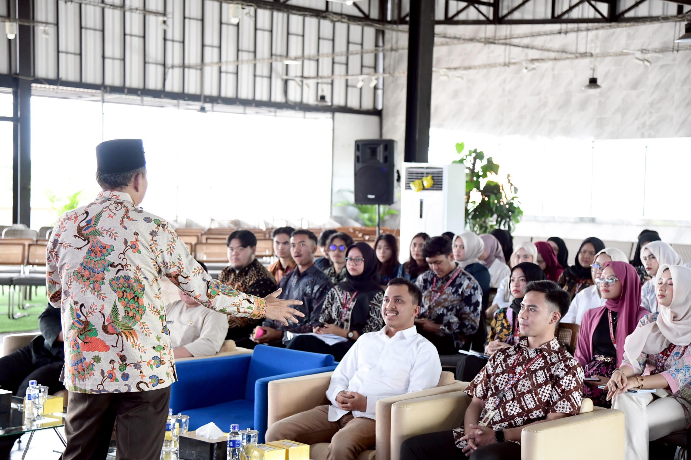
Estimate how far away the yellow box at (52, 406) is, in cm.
375.2
